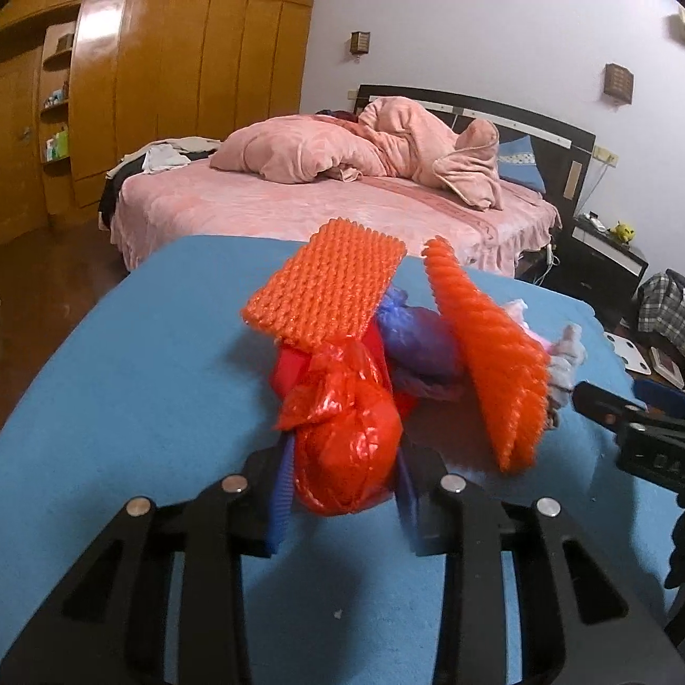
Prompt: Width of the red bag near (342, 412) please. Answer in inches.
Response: Probably around 1.4 in.

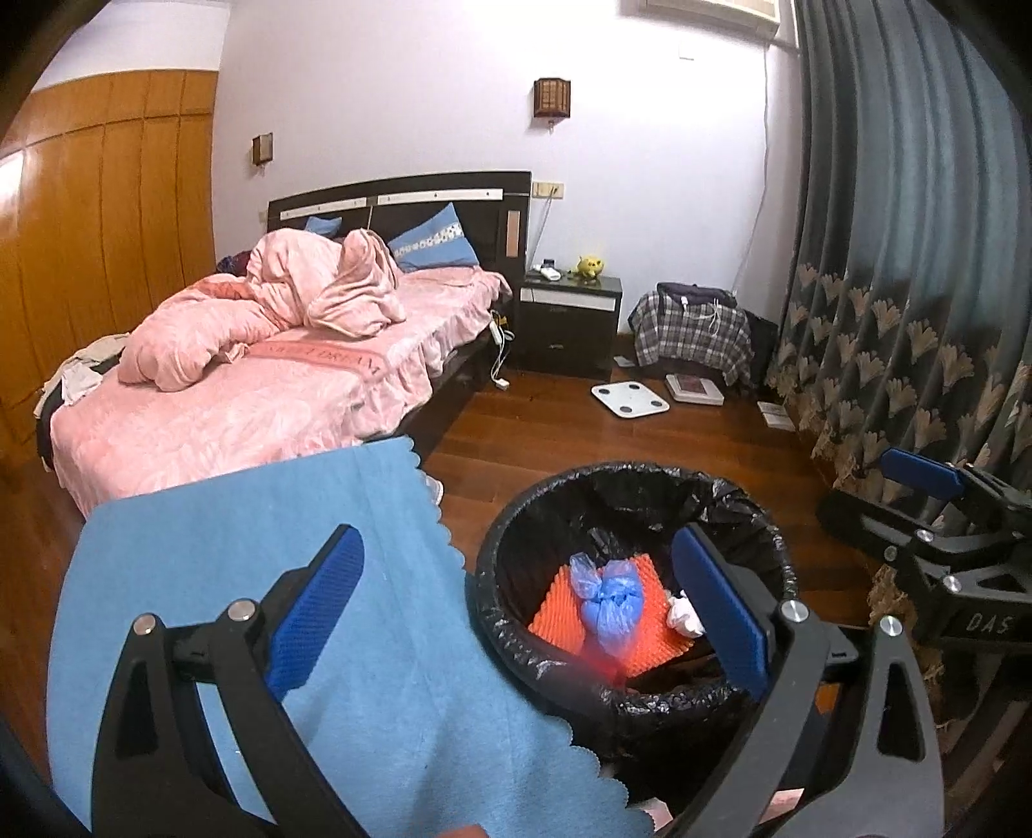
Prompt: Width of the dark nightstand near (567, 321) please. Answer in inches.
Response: Probably around 19.4 in.

